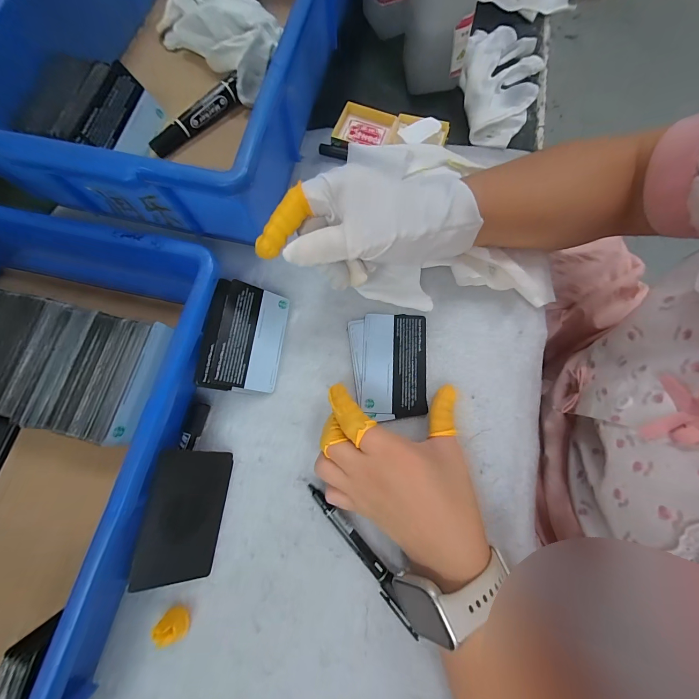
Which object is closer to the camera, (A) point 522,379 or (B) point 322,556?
(B) point 322,556

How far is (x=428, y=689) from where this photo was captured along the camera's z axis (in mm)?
220

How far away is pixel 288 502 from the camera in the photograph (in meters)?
0.250

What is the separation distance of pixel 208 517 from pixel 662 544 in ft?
0.962

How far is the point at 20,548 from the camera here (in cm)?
24.0

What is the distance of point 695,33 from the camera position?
1252 millimetres

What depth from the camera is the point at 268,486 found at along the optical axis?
0.253 meters

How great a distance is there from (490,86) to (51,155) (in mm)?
383

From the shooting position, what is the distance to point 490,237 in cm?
25.9

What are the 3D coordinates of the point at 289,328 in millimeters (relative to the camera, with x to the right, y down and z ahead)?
(-54, -19, 284)

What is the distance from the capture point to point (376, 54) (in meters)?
0.363

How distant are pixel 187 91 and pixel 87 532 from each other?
44.5 centimetres

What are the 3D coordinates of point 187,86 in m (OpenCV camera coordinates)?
(-0.181, -0.296, 0.354)

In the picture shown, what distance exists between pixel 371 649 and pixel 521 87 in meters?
0.523

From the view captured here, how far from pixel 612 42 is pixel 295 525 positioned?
6.751ft

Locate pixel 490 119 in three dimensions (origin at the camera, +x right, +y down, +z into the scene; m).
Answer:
(0.137, -0.223, 0.307)

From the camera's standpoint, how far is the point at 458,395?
0.853 ft

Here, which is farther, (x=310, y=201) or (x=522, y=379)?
(x=522, y=379)

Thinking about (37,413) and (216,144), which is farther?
(216,144)

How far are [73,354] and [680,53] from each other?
2157 mm

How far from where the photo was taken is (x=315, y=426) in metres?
0.260

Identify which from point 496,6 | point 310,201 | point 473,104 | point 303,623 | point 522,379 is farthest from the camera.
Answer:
point 496,6

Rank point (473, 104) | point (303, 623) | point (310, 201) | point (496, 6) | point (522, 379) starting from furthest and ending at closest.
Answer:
point (496, 6)
point (473, 104)
point (522, 379)
point (303, 623)
point (310, 201)
